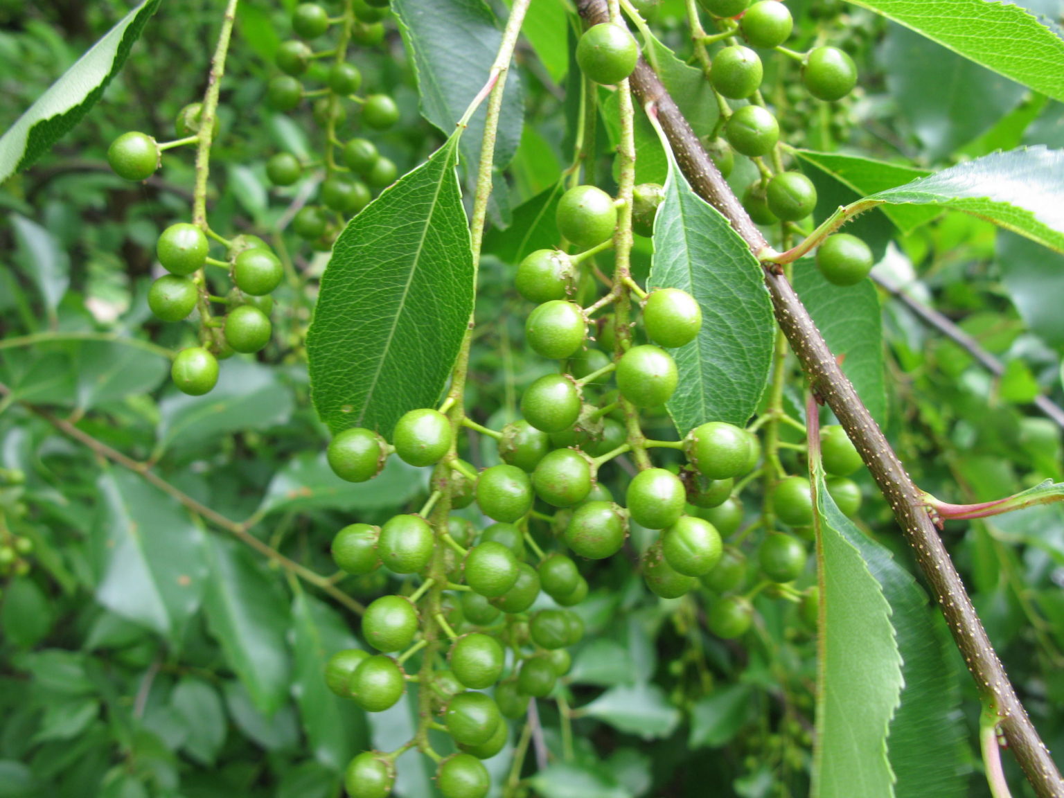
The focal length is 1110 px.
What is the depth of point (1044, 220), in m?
0.139
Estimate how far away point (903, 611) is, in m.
0.151
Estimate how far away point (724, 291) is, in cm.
14.8
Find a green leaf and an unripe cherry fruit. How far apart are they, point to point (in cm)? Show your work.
Green leaf: at (724, 309), depth: about 14.9 cm
Unripe cherry fruit: at (587, 216), depth: about 14.1 cm
Offset in the image plane: about 2.2 cm
Depth offset = 14.9 - 14.1 = 0.8 cm
Total distance = sqrt(offset in the image plane^2 + depth offset^2) = sqrt(2.2^2 + 0.8^2) = 2.3 cm
